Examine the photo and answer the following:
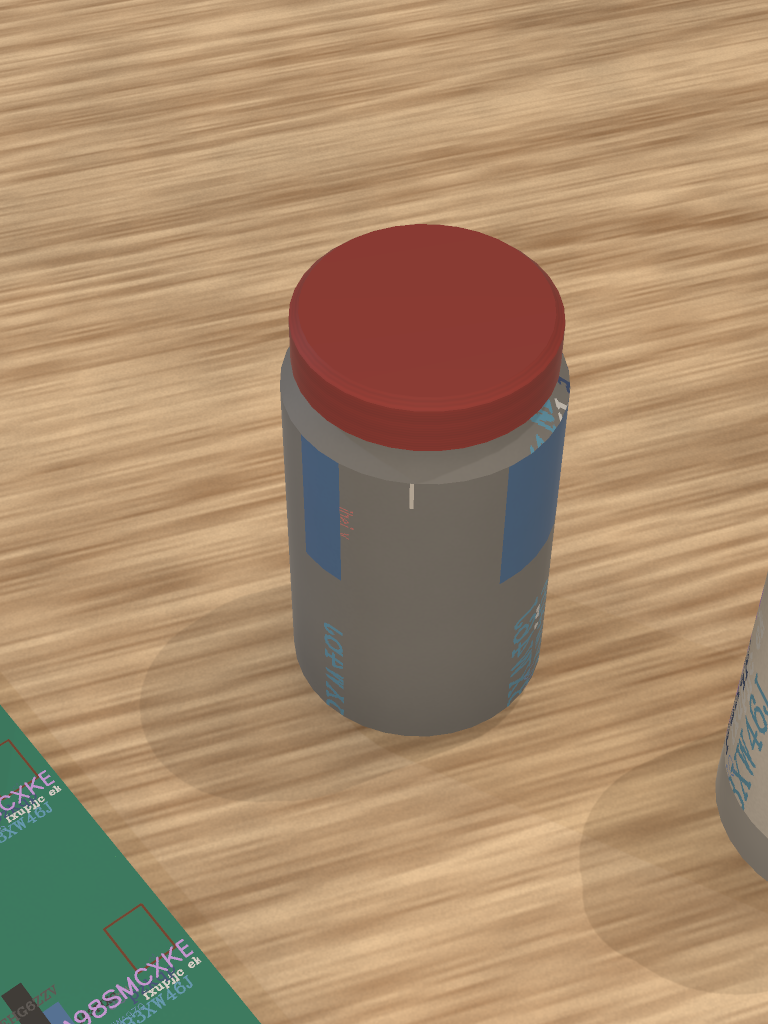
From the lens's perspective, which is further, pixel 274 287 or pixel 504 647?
pixel 274 287

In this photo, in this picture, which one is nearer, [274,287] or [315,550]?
[315,550]

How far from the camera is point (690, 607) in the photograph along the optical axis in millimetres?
454

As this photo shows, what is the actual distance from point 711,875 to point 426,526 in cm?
11.0

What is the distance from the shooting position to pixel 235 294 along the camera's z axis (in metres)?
0.533

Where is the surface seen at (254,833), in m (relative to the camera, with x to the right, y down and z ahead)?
(-0.030, 0.074, 0.409)

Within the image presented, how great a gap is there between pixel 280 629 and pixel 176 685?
1.20 inches

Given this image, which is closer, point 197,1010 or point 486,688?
point 197,1010

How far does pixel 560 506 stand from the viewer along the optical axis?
0.477 m

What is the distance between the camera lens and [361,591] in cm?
38.4

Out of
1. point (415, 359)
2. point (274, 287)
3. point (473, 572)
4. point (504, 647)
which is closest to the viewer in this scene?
point (415, 359)

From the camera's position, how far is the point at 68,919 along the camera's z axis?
37.5 centimetres

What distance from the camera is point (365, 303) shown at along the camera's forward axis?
1.181 feet

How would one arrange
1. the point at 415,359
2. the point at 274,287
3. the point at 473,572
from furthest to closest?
1. the point at 274,287
2. the point at 473,572
3. the point at 415,359

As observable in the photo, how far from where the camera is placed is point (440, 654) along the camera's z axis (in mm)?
396

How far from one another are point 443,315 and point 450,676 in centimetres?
8.9

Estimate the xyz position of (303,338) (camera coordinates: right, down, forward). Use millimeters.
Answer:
(-16, -35, 354)

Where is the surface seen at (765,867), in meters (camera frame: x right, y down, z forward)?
(0.086, 0.080, 0.399)

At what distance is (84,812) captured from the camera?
0.392 meters

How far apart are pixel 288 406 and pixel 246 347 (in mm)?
153

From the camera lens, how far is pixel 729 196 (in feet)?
1.854

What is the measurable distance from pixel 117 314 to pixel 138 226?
0.134ft

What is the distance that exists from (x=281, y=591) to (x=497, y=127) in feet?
0.684
